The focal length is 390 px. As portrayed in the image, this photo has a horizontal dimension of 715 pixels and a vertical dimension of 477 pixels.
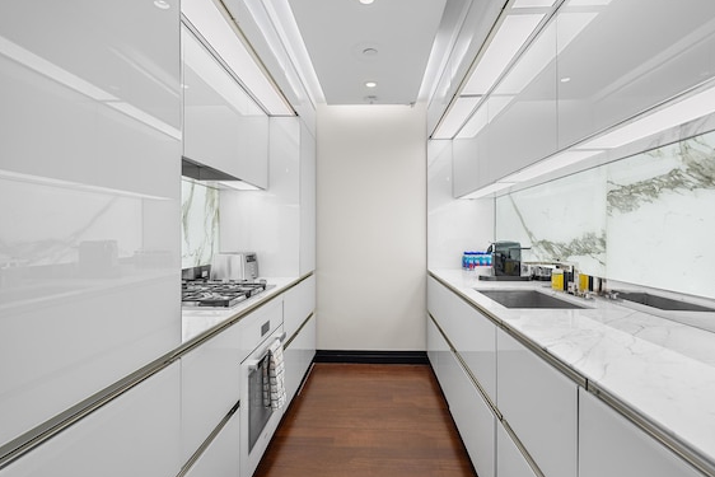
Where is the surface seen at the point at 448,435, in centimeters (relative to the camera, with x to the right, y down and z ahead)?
(57, 124, 248)

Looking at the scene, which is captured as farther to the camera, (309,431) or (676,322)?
(309,431)

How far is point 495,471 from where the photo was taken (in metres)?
1.61

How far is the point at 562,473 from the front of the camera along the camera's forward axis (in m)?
1.02

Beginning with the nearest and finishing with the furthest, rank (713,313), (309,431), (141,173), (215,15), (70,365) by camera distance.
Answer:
1. (70,365)
2. (141,173)
3. (713,313)
4. (215,15)
5. (309,431)

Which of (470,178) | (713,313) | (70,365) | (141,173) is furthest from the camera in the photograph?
(470,178)

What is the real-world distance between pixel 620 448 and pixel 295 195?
268 cm

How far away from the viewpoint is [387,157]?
3922 mm

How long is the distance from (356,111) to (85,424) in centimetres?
356

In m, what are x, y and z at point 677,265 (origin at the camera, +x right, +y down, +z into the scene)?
(1.29, 0.11, 1.56)

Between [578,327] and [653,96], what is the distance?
29.6 inches

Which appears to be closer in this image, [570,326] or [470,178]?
[570,326]

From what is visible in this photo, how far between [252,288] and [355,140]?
2.19 metres

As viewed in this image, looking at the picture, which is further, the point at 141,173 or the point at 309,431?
the point at 309,431

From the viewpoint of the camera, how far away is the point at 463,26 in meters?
2.40

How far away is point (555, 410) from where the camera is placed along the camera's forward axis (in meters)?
1.07

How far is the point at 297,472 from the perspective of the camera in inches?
83.5

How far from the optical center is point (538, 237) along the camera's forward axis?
293cm

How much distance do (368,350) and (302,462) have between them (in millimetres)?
1810

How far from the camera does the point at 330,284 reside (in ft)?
13.0

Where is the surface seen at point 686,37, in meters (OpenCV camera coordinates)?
(0.79, -0.48, 0.92)

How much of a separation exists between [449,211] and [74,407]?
11.3ft

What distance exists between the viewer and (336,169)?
3932mm
